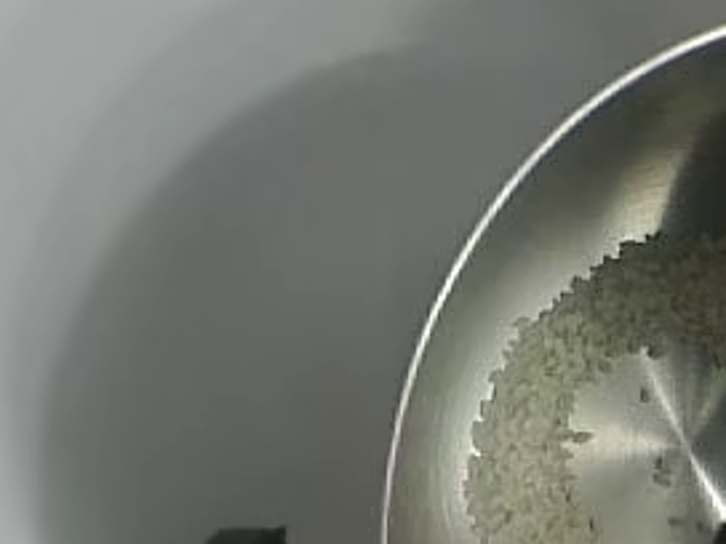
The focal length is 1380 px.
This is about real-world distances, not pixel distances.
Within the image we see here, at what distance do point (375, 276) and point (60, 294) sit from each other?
75 millimetres

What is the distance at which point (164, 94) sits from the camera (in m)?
0.34

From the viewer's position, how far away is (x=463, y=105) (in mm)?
350

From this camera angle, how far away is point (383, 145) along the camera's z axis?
1.138ft

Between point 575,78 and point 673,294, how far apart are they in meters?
0.06

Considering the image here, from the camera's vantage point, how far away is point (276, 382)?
0.35m

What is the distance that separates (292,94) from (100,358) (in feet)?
0.26

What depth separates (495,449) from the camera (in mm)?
344

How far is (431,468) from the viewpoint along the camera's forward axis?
1.108 ft

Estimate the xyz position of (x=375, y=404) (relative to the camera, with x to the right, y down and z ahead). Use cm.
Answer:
(0.3, 3.4, 35.1)

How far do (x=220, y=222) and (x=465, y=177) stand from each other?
0.205 feet

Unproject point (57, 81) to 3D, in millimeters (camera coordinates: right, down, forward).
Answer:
(-70, -44, 331)

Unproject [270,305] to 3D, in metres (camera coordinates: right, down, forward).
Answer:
(-0.022, 0.008, 0.344)

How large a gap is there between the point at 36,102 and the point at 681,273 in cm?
16.2

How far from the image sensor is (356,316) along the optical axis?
13.73 inches

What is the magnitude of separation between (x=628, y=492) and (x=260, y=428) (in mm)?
96

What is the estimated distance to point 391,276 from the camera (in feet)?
1.15

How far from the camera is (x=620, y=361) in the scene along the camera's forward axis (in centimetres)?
34.9
